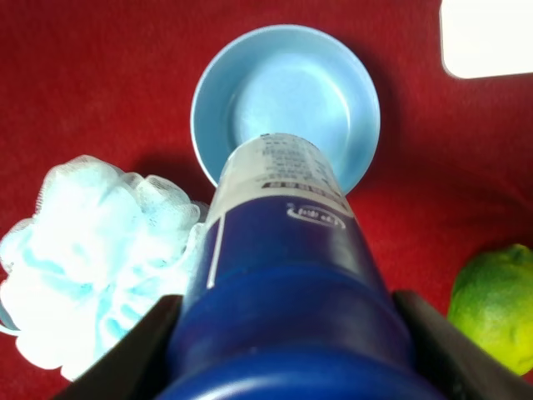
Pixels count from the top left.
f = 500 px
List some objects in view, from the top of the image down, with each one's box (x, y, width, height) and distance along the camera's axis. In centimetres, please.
- white rectangular object: [441, 0, 92, 78], 32.0 cm
- light blue bowl: [191, 25, 189, 168], 34.3 cm
- white mesh bath sponge: [0, 156, 207, 224], 27.1 cm
- green yellow citrus fruit: [448, 244, 85, 131], 29.9 cm

